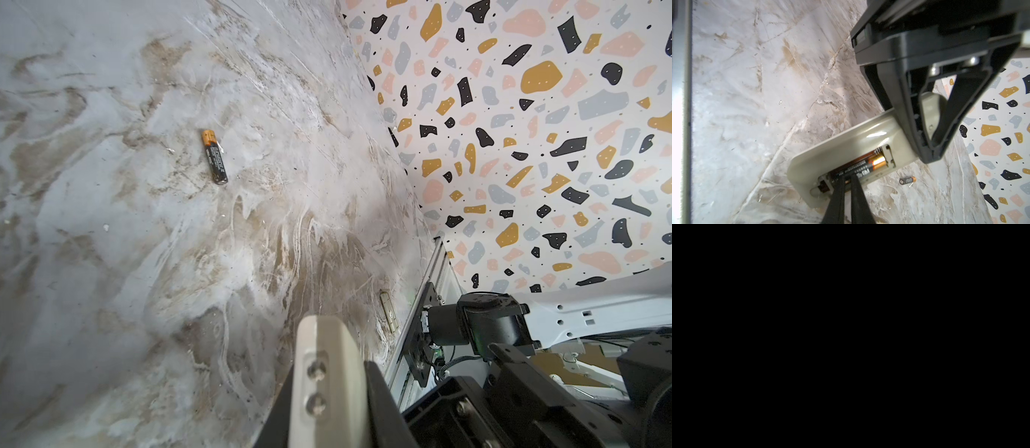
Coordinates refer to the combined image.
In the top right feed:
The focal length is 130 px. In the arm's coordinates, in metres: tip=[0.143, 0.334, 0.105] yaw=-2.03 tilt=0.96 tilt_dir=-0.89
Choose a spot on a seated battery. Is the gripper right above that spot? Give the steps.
Seated battery: at (865, 167)
Spot straight below the gripper: (810, 173)
Offset right in the image ~ 0.009 m
Offset up in the image ~ 0.010 m
Image right, in the arm's axes = (cos(yaw), sin(yaw)) = (cos(-2.03), sin(-2.03)) = (-0.443, -0.896)
Image up, in the arm's axes = (-sin(yaw), cos(yaw)) = (0.896, -0.443)
Move = offset right * image right + offset up * image up = 0.009 * (-0.443, -0.896) + 0.010 * (0.896, -0.443) = (0.005, -0.012) m
Goal = tip + move = (0.143, 0.334) + (0.005, -0.012) = (0.148, 0.322) m
Length of the move = sqrt(0.005**2 + (-0.012)**2) = 0.013 m
Lined up (within 0.02 m)? 0.013 < 0.02, so yes
